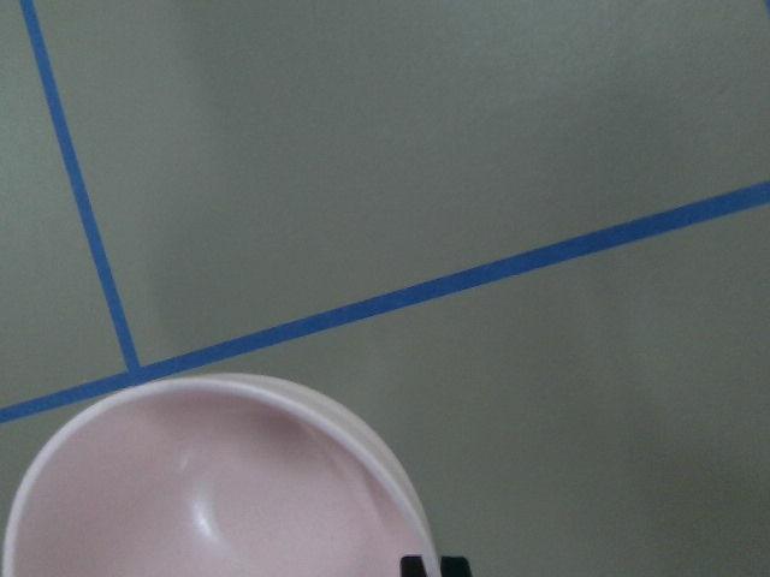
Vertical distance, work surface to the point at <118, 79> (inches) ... 0.0
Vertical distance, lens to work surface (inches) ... 11.3
